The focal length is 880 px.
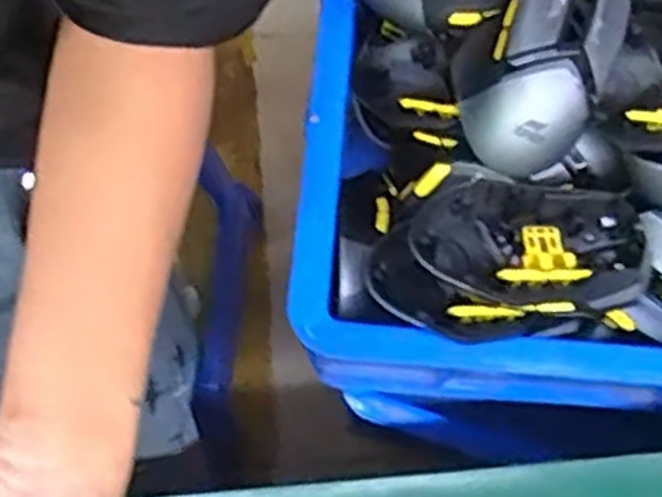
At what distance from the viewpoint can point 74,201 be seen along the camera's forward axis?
37.9 cm

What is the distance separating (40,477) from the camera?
315 millimetres

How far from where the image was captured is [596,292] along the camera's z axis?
0.427 metres

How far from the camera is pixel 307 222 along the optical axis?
45.9cm

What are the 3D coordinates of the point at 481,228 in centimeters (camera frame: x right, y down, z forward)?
(8.0, -1.1, 45.9)

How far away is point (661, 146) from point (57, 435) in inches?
12.79

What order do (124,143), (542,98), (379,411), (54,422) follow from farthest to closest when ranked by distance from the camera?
(379,411), (542,98), (124,143), (54,422)

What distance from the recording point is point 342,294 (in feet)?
1.504

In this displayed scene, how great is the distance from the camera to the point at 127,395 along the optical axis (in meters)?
0.341

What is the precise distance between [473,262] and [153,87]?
18.5 centimetres

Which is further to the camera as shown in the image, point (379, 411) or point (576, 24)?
point (379, 411)

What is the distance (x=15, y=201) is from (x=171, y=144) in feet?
0.304

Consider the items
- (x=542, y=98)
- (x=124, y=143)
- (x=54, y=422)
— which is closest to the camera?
(x=54, y=422)

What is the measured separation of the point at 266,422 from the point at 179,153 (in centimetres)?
73.0

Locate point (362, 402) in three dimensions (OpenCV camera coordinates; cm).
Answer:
(2.1, 9.9, 56.3)

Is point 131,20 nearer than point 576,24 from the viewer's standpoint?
Yes

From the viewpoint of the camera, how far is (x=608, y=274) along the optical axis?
0.427m

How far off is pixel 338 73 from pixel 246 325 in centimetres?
67.4

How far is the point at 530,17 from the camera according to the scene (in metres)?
0.430

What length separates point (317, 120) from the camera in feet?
1.546

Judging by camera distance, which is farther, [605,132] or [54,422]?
[605,132]

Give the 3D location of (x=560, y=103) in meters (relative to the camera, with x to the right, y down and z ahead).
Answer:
(0.114, -0.072, 0.431)

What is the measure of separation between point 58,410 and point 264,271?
813 millimetres
